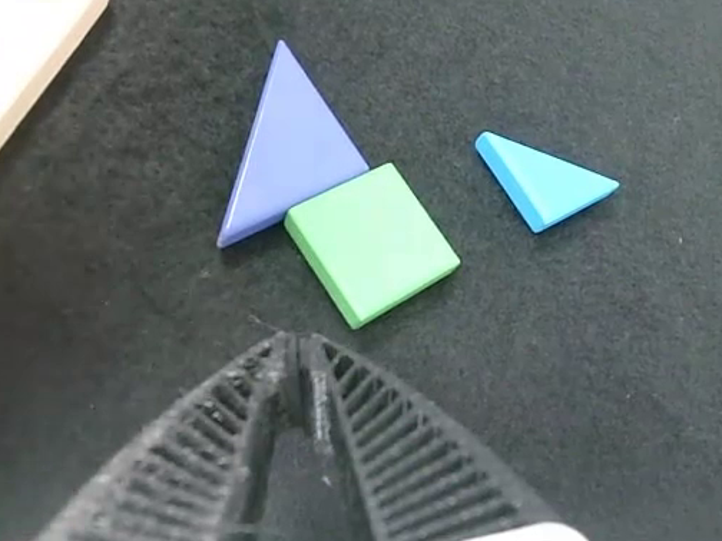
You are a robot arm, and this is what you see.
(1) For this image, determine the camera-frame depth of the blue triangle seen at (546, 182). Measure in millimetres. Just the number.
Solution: 199
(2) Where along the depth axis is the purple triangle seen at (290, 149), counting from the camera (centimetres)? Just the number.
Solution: 17.8
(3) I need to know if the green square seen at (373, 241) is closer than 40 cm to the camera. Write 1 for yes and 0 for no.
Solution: 1
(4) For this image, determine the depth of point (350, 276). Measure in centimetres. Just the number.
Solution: 16.7
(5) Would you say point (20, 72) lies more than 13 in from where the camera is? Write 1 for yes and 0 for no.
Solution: 0
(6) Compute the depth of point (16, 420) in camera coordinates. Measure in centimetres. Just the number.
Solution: 14.2
